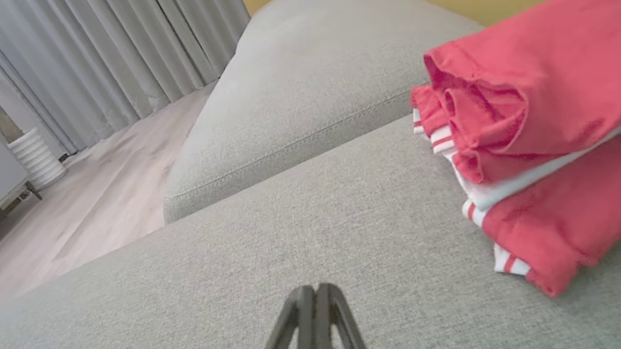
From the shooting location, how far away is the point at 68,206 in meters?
2.373

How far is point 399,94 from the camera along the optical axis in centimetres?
58.8

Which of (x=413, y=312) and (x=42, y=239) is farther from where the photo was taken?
(x=42, y=239)

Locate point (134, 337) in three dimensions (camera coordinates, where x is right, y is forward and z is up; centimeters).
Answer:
(-11.2, 26.0, -10.1)

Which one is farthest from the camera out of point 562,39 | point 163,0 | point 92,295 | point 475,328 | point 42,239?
point 163,0

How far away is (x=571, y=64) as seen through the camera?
0.639 ft

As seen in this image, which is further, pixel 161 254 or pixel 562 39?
pixel 161 254

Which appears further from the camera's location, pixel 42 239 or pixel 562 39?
pixel 42 239

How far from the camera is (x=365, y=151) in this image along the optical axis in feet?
1.197

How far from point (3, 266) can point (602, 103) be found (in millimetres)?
2443

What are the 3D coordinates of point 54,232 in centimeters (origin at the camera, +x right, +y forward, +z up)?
(-123.4, 207.2, -27.5)

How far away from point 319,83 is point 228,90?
1.087 ft

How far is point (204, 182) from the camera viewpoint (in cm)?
62.9

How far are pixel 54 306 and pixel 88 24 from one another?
145.63 inches

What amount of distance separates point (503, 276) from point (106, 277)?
33.1 cm

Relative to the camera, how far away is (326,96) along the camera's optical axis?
63.8 centimetres

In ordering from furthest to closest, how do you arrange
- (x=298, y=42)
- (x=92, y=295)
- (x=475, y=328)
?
(x=298, y=42) > (x=92, y=295) > (x=475, y=328)

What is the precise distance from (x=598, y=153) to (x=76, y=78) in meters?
4.099

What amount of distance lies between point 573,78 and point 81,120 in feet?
13.659

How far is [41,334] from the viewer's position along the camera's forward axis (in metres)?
0.328

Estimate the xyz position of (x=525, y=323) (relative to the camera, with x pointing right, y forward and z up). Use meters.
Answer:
(0.082, 0.158, -0.056)

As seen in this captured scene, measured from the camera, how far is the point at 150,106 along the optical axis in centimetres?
378.8

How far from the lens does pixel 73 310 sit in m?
0.339
